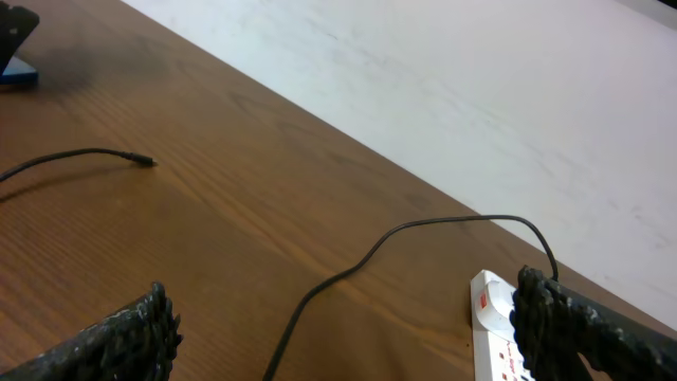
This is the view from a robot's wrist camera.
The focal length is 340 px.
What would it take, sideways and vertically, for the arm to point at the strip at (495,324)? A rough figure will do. 16cm to the right, then 19cm down
